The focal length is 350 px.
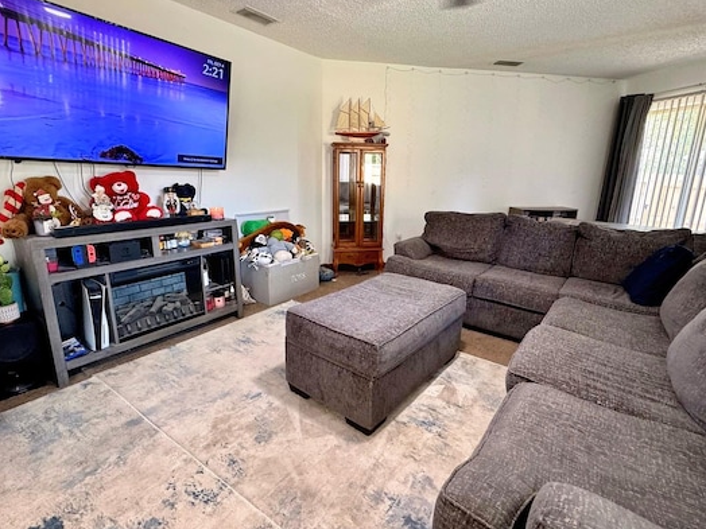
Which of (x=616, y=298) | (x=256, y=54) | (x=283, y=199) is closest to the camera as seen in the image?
(x=616, y=298)

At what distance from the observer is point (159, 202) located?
2699 mm

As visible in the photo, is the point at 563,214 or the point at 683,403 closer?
the point at 683,403

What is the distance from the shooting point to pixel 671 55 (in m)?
3.32

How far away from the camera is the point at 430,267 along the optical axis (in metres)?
2.89

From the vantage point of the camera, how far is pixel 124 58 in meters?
2.20

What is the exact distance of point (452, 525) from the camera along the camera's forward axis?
86 cm

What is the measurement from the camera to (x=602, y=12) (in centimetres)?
241

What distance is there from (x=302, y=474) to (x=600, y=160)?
204 inches

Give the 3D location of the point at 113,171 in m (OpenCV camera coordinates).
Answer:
(-1.62, -0.64, 2.41)

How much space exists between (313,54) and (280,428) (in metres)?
3.57

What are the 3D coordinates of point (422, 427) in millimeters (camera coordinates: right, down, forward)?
(335, 775, 1701)

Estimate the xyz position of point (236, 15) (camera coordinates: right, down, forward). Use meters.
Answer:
(-0.91, -1.97, 2.71)

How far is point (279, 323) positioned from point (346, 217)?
5.62ft

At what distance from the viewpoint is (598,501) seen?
29.5 inches

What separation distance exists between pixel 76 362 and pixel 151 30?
224 centimetres

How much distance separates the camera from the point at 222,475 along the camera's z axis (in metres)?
1.44

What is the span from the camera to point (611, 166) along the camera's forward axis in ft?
14.4

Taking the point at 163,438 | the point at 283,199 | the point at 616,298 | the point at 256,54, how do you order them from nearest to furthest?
the point at 163,438, the point at 616,298, the point at 256,54, the point at 283,199

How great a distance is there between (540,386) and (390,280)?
1.16 meters

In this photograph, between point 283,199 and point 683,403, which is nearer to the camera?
point 683,403

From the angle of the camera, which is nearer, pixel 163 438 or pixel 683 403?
pixel 683 403

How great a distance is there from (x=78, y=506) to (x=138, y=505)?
20cm
